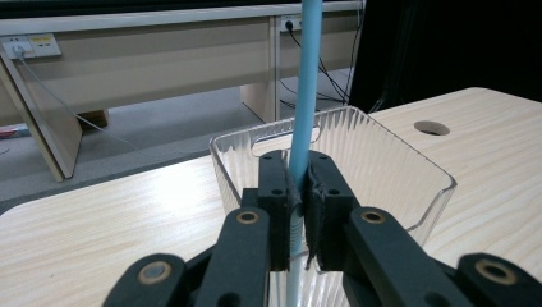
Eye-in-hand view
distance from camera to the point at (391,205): 7.4 in.
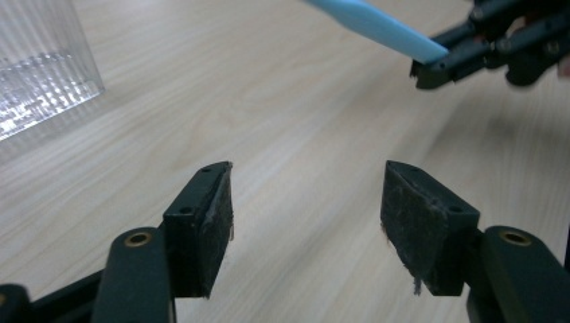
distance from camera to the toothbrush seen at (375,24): 5.7 in.
